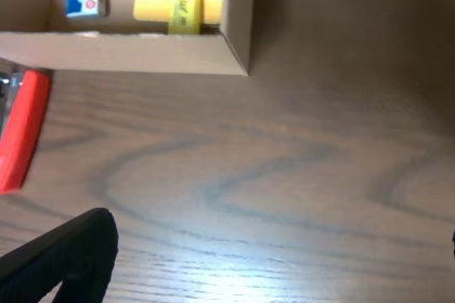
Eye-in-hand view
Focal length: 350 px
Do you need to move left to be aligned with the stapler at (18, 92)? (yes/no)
yes
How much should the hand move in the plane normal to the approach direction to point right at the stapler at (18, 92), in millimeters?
218 mm left, then 36 mm down
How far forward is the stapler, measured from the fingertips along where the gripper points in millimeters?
193 mm
